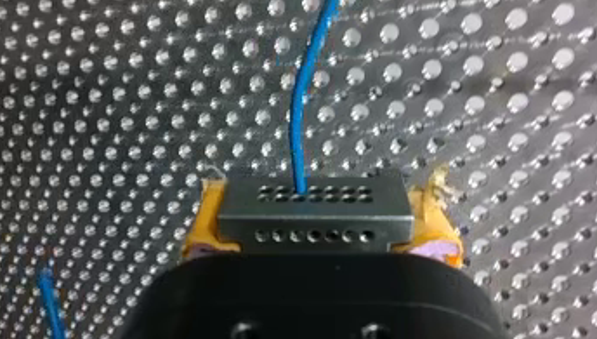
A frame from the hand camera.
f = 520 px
(1) What depth would a depth sensor at the camera report for the spot at pixel column 481, row 98 (inches)?
Solution: Approximately 10.2in
(2) Relative to the grey connector seen at column 316, row 197, how far back does the spot at pixel column 56, row 98 sit (inches)?
Solution: Approximately 9.6in
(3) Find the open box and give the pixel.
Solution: Not in this picture
(4) Range to the spot at pixel column 412, row 112 (inches)?
Solution: Approximately 10.9in
